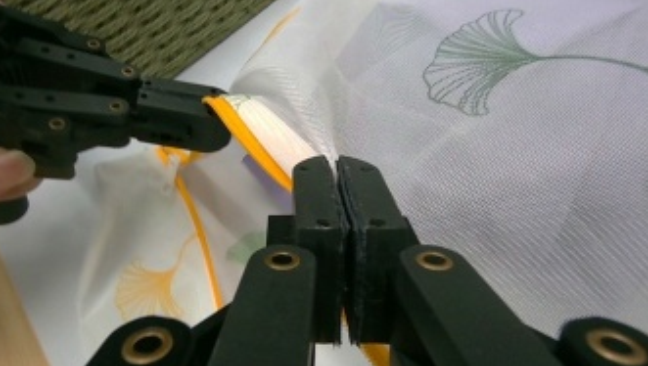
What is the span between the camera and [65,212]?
10.28 inches

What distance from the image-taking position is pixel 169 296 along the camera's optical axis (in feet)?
0.696

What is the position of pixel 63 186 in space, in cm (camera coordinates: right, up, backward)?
(-17.7, -0.3, -27.6)

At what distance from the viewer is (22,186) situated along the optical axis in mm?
171

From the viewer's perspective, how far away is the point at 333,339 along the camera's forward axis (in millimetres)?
84

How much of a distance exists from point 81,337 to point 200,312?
6.4cm

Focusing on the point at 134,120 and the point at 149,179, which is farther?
the point at 149,179

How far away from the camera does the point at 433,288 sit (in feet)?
0.216

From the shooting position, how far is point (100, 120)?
0.485ft

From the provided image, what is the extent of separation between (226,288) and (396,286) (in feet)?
0.497

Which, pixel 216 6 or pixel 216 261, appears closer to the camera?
pixel 216 261

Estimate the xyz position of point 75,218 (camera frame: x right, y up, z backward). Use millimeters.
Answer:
(-156, -22, -255)

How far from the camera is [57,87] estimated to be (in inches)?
6.30

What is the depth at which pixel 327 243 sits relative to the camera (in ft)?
0.266

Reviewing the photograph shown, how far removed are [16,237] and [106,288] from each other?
3.73 inches

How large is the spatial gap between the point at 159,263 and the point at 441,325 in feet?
0.646

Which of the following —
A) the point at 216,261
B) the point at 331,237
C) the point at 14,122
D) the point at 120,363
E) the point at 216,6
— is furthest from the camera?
the point at 216,6

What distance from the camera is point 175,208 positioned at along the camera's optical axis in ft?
0.799

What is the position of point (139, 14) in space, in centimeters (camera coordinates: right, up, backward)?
(-12.8, 11.7, -28.2)

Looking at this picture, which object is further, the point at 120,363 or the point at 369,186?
the point at 369,186

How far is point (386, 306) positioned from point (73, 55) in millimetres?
154

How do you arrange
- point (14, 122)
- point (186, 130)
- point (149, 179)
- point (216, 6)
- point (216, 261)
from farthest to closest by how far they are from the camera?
point (216, 6) → point (149, 179) → point (216, 261) → point (186, 130) → point (14, 122)
